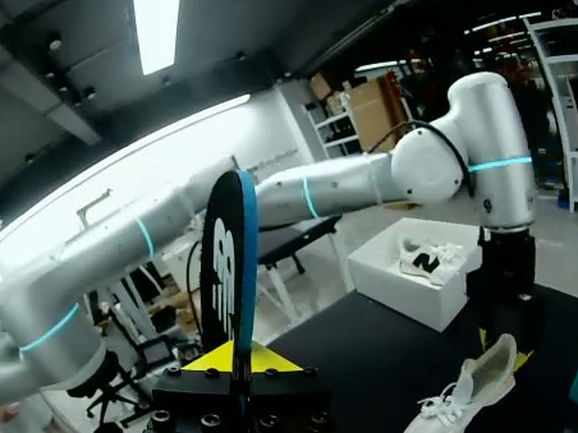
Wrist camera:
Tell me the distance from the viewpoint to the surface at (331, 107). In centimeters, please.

475.3

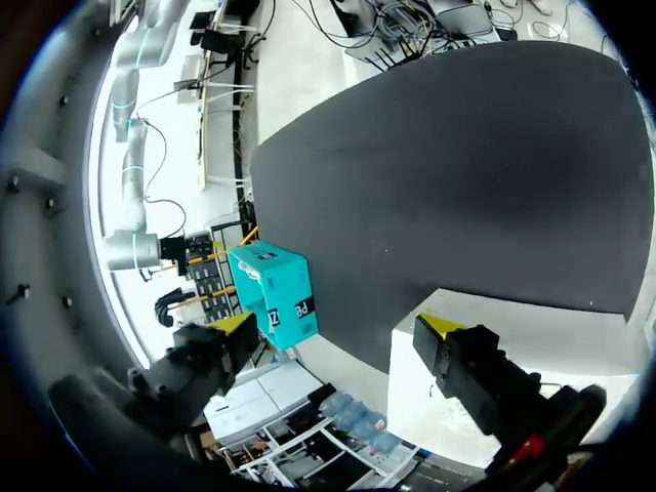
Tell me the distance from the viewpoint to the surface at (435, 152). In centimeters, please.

28.7

